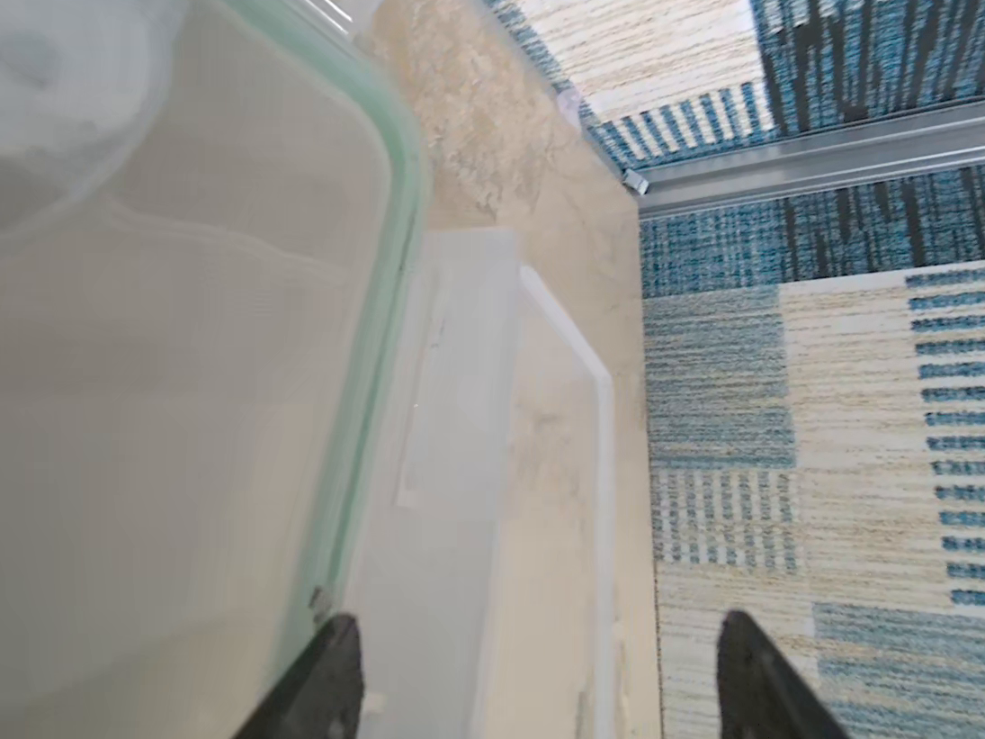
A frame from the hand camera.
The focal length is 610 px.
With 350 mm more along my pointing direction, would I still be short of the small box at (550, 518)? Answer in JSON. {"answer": false}
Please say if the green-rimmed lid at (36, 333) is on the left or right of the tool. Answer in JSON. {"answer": "left"}
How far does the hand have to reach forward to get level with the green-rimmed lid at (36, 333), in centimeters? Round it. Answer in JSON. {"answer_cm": 2}
